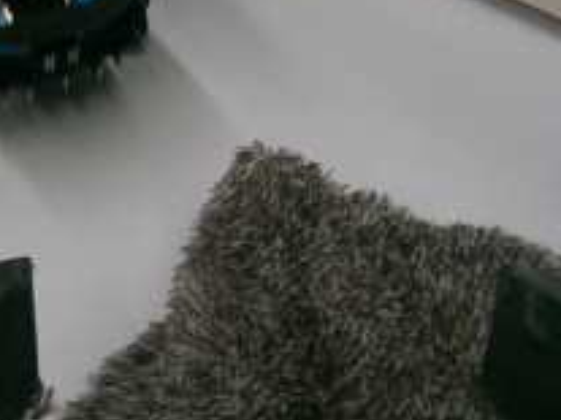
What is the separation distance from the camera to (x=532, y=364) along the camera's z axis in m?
0.089

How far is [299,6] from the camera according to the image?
0.806 feet

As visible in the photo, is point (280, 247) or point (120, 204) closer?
point (280, 247)

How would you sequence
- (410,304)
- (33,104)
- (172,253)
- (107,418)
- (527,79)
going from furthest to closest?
(527,79)
(33,104)
(172,253)
(410,304)
(107,418)

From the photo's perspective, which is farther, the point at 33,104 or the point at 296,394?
the point at 33,104

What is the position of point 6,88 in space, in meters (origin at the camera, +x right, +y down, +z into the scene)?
(-0.080, -0.036, 0.165)

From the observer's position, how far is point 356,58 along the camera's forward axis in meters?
0.229

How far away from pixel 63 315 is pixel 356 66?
0.455 ft

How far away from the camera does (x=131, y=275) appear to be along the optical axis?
165 mm

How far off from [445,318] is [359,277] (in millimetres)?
22

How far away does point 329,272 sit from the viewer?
151 millimetres

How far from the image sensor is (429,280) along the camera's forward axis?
15.2 centimetres

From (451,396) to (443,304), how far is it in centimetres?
2.3

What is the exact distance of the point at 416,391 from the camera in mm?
134

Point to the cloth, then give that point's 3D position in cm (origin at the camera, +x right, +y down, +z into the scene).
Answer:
(334, 383), at (1.2, 3.9, 13.4)

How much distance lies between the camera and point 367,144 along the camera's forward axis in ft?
0.665

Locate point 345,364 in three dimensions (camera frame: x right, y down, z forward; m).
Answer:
(0.015, 0.036, 0.136)

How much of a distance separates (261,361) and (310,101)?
0.356 ft
